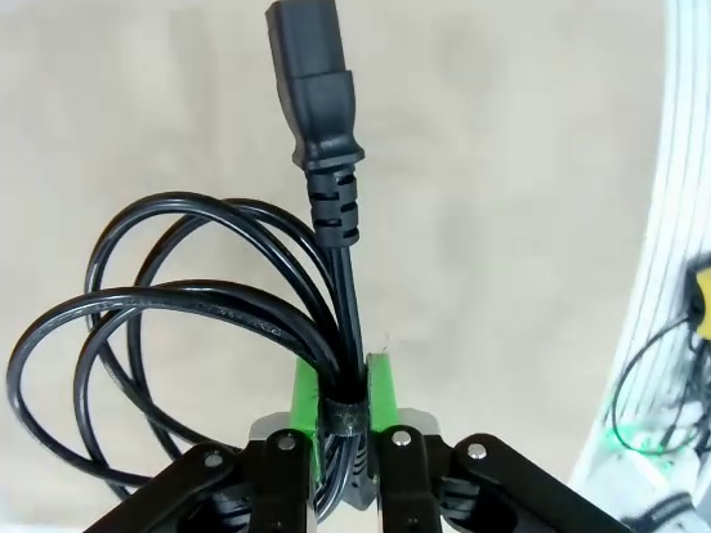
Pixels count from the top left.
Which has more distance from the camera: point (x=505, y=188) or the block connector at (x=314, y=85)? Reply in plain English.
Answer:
Of the block connector at (x=314, y=85) and point (x=505, y=188), the one sitting further away is point (x=505, y=188).
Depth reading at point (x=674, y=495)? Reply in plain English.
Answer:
Looking through the camera, point (x=674, y=495) is about 0.46 meters away.
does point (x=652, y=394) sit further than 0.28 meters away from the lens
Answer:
yes
